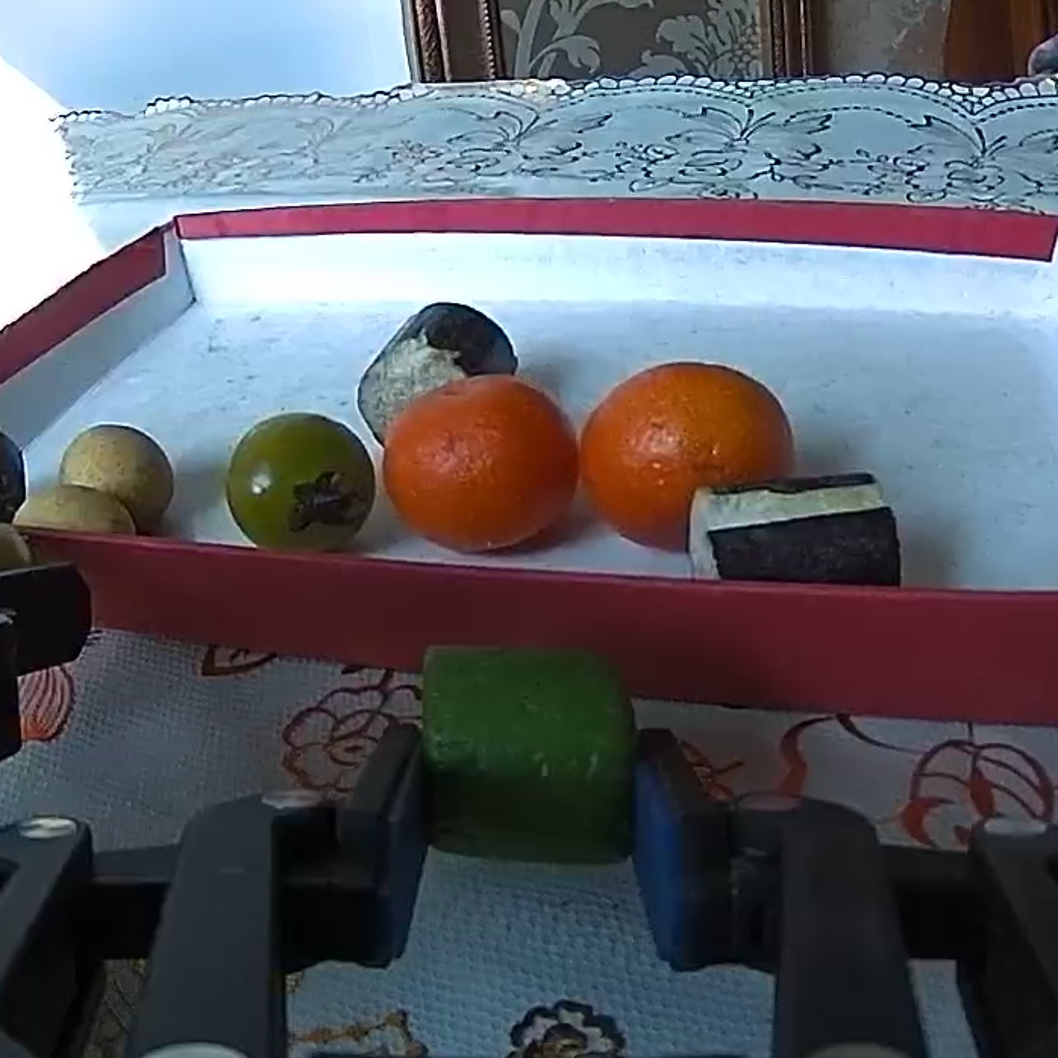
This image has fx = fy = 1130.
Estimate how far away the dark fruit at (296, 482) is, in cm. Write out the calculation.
Real size ≈ 3.4 cm
Opposite edges: (226, 482), (375, 482)
Size in the image = 375 − 226 = 149 px
Distance = focal length × real size / size in the image = 1130 × 3.4 / 149 = 25.8 cm
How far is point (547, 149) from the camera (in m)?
0.55
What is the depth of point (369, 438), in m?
0.31
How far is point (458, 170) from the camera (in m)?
0.53
